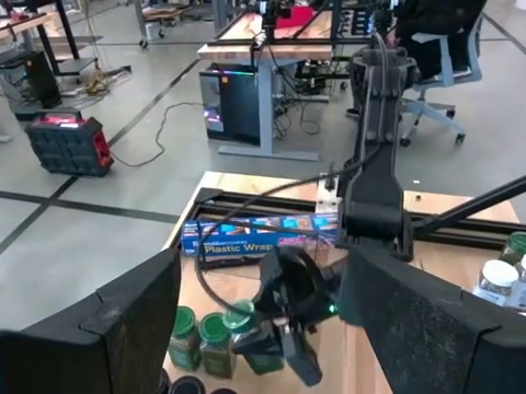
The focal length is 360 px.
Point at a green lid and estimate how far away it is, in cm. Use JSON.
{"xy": [213, 329], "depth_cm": 46.6}
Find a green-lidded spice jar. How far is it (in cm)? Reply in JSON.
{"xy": [240, 327], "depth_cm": 45.0}
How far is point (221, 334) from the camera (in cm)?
46.1
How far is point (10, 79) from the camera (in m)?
3.299
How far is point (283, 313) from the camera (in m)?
0.421
